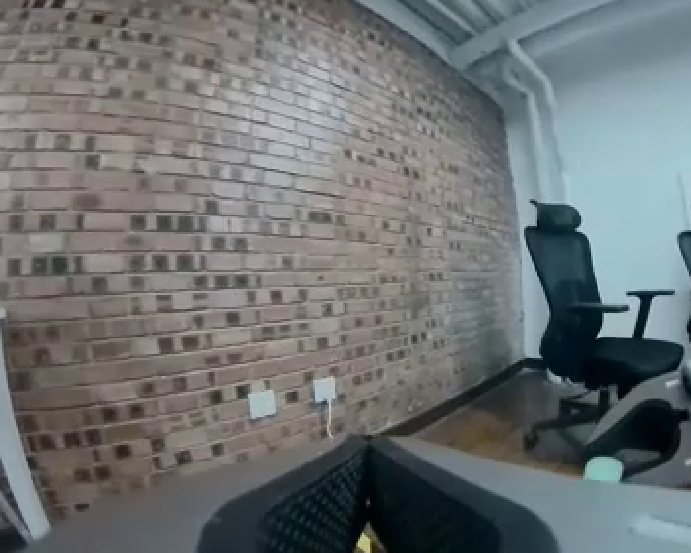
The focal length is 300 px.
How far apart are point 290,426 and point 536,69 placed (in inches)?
105.58

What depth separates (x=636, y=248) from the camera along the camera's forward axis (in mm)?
1544

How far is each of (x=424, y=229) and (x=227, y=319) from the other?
1.072 m

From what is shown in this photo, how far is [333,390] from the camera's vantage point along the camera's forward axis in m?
1.132

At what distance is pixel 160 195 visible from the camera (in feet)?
2.665

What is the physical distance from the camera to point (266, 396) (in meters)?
0.970

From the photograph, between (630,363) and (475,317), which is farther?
(475,317)

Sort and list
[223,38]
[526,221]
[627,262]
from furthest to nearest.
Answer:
[526,221] → [627,262] → [223,38]

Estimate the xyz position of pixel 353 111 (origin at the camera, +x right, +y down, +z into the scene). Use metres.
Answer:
(0.030, -0.767, 1.282)

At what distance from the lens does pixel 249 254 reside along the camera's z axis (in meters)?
0.973

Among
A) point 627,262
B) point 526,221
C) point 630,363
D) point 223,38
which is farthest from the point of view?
point 526,221

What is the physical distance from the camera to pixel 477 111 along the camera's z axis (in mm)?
2045

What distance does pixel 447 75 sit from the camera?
1831mm

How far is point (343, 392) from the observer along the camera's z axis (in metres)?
1.159

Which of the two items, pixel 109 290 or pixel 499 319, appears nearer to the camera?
pixel 109 290

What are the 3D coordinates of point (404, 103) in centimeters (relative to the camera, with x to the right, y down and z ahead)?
(31.7, -96.8, 150.6)

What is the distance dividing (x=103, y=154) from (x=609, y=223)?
2779 mm

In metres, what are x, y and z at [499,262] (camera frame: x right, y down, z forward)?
(1.134, -0.111, 2.033)

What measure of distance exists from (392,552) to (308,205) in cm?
111.3

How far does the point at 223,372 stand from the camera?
2.932ft

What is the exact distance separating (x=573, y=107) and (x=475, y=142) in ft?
3.074

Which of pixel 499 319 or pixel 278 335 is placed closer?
pixel 278 335

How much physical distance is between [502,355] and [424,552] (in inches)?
91.34
